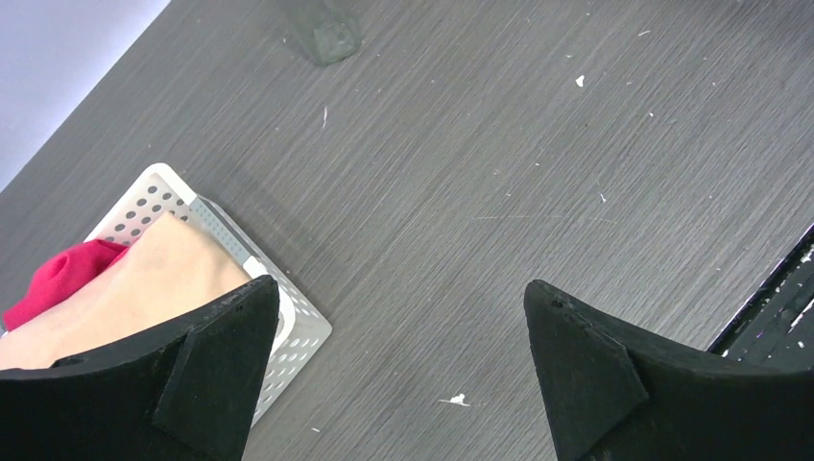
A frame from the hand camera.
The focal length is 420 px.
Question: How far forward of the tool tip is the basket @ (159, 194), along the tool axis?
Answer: 18.5 cm forward.

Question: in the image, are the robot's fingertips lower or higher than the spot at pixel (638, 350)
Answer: Higher.

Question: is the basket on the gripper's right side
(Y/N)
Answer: N

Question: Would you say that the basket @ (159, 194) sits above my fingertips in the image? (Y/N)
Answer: Y.

